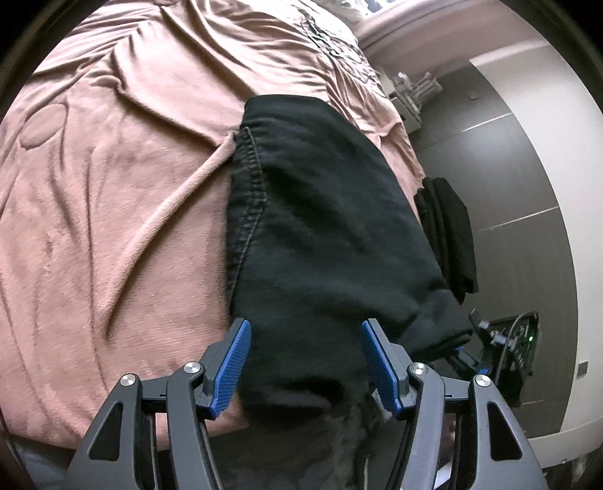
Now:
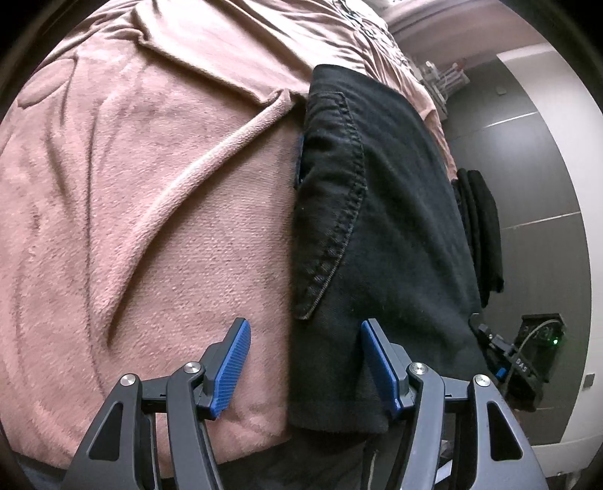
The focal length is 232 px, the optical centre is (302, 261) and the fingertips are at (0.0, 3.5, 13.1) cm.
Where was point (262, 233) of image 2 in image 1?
[219, 253]
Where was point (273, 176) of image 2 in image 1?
[225, 206]
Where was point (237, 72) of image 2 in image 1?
[198, 116]
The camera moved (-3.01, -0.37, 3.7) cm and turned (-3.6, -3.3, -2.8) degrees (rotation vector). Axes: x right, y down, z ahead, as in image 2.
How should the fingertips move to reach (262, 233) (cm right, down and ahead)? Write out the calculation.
Match in image 1: (219, 253)
Lens distortion: too large to triangulate
Depth ≈ 13.9 cm
Right of the camera = (x - centre x) × depth / focal length = (262 - 302) × 13.9 / 232 = -2.4 cm
Down from the camera = (y - centre y) × depth / focal length = (233 - 261) × 13.9 / 232 = -1.7 cm
From the fingertips = (right, down, depth) - fingertips = (-2.4, -1.7, 13.9) - (0.0, 3.5, 13.1) = (-2.4, -5.2, 0.8) cm
Is that point where the fingertips would close? no
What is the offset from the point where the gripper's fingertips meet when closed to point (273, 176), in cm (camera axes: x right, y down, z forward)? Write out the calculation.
Match in image 1: (225, 206)
Lens distortion: small
Without the rotation = (225, 206) rotated by (3.6, 3.3, 2.8) degrees = (241, 188)
Disparity in x = 241 - 273 = -32 px
Pixels from centre = 241 - 302 = -61 px
Depth = (focal length × move right - pixels from centre × move ahead) / disparity = (232 × (-3.01) - (-61) × 3.7) / (-32) = (-698.32 - (-225.7)) / (-32) = -472.62 / (-32) = 14.8 cm
Right of the camera ≈ -2.0 cm
Down from the camera ≈ -5.7 cm
From the fingertips = (right, down, depth) - fingertips = (-2.0, -5.7, 14.8) - (0.0, 3.5, 13.1) = (-2.0, -9.2, 1.7) cm
Is that point where the fingertips would close? no
